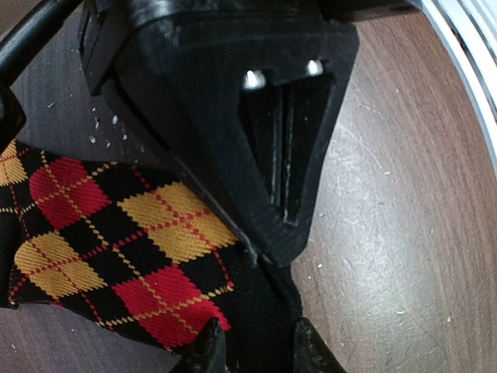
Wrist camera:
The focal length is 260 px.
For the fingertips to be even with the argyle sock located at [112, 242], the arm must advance 19mm.
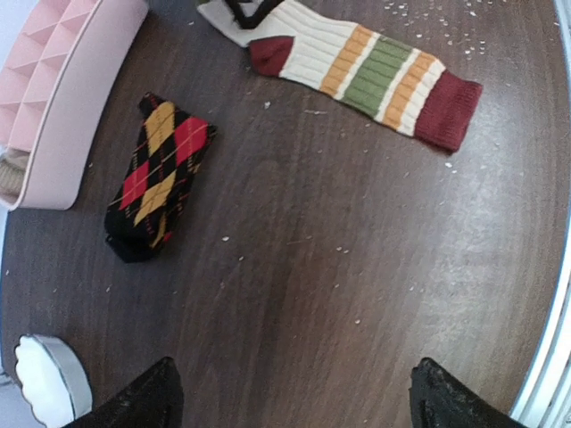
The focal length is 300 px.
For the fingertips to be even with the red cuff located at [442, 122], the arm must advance 162mm.
